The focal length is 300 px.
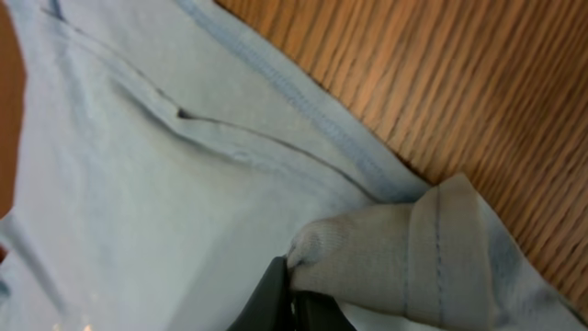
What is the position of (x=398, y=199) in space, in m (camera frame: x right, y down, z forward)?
(0.046, 0.015, 0.128)

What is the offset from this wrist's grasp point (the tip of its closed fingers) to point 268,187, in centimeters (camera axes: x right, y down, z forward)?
(-1.2, -2.3, 6.5)

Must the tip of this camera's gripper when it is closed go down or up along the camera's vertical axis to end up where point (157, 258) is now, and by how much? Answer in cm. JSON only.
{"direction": "down", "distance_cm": 3.4}

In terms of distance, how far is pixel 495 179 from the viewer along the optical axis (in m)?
0.110

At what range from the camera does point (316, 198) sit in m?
0.147

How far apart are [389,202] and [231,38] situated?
0.114 metres

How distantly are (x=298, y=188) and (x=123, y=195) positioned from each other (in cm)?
15.1

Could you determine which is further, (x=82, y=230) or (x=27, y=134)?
(x=27, y=134)

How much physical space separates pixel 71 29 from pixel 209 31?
140mm

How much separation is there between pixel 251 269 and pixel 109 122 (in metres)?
0.150

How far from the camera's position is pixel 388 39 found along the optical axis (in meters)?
0.120

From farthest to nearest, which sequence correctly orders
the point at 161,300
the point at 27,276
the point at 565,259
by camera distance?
the point at 27,276 → the point at 161,300 → the point at 565,259

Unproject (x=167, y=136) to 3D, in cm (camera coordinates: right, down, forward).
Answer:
(-8.0, -1.8, 19.1)

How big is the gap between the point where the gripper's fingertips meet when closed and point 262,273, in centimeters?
8.3

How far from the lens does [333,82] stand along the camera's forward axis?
134 mm

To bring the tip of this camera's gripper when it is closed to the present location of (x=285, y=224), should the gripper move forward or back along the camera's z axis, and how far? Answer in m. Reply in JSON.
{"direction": "forward", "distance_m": 0.063}

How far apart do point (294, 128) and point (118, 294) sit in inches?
8.77

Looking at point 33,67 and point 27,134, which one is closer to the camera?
point 33,67

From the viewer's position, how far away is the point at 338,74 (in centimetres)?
13.2

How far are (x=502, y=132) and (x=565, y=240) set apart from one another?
43 millimetres

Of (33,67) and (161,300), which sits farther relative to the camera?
(33,67)

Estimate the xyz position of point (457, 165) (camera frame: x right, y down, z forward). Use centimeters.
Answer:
(6.4, 0.1, 11.5)

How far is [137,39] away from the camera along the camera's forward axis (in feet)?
0.625

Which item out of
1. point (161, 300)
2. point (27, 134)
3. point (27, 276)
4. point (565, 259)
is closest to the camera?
point (565, 259)

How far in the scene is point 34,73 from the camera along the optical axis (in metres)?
0.258

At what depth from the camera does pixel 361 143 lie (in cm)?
13.2

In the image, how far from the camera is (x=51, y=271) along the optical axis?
1.002 ft
